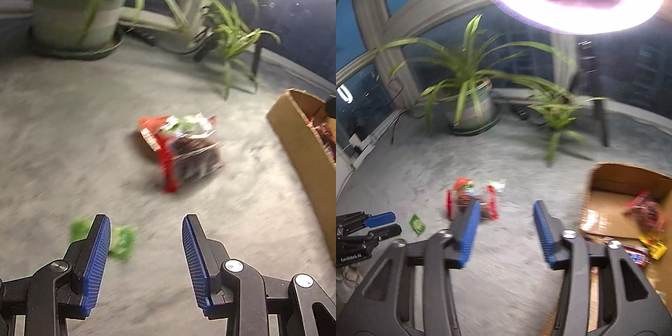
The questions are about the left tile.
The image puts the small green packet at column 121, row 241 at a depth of 17.7 centimeters.
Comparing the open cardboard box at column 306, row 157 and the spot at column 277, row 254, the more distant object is the open cardboard box at column 306, row 157.
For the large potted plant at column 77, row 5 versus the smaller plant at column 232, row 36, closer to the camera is the large potted plant.
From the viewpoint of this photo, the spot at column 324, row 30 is 51.5 centimeters away.
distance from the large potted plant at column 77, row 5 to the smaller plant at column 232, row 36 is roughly 22.1 centimeters
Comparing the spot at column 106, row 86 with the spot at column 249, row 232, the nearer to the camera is the spot at column 249, row 232.
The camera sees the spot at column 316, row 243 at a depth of 24.8 centimeters.
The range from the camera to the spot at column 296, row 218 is 25.9 centimeters.
